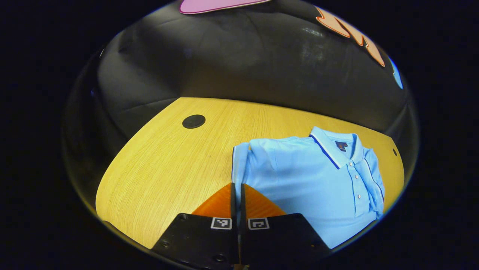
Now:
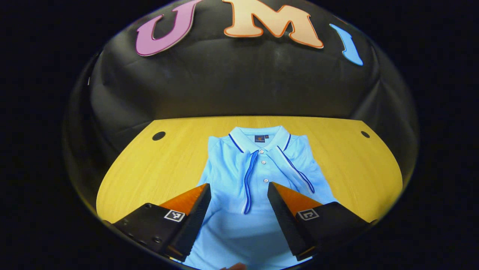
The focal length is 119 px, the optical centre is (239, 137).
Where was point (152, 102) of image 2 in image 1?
[186, 72]
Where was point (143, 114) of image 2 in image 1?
[166, 89]
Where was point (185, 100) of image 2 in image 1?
[241, 75]
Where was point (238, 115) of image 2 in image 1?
[304, 109]
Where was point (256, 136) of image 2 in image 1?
[336, 143]
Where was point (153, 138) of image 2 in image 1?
[184, 123]
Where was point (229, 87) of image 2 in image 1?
[308, 73]
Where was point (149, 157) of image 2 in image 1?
[182, 158]
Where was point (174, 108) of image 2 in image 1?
[219, 85]
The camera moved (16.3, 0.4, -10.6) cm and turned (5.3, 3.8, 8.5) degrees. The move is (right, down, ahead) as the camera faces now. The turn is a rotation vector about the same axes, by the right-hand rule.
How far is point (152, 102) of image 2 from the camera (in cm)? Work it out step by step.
Match in image 1: (186, 72)
Lens distortion: too large to triangulate
Depth by eye ≈ 38.6 cm
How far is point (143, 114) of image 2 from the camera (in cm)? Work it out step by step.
Match in image 1: (166, 89)
Lens distortion: too large to triangulate
Depth by eye ≈ 42.4 cm
